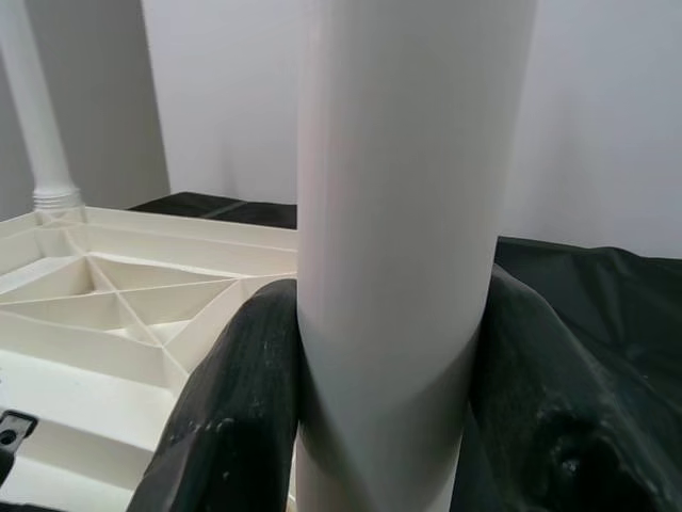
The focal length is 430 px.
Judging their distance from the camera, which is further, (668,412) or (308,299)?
(668,412)

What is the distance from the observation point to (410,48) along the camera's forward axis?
0.06 m

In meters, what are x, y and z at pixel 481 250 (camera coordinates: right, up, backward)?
(0.021, 0.001, -0.065)

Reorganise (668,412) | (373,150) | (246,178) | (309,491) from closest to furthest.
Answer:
(373,150)
(309,491)
(668,412)
(246,178)

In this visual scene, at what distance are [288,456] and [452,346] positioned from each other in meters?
0.03

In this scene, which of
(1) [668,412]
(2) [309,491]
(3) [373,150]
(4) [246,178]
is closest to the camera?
(3) [373,150]

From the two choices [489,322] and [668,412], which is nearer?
[489,322]

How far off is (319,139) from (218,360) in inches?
1.42

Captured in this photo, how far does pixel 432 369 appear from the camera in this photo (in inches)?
2.65

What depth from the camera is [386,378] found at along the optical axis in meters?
0.07

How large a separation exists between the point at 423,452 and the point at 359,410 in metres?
0.01

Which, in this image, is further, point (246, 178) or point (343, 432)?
point (246, 178)

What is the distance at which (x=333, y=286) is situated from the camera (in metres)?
0.07

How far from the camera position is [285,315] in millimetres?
73

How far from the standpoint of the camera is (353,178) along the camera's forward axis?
0.198 ft

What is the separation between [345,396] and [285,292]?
2.1cm

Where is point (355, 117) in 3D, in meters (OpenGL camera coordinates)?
(0.002, 0.019, -0.059)

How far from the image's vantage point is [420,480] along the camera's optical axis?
0.07 m

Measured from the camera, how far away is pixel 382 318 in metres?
0.06

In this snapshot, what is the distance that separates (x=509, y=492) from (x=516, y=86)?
5.8 cm

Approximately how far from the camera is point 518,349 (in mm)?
63

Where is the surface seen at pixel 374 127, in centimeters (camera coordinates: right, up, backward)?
(0.5, 1.7, -5.8)
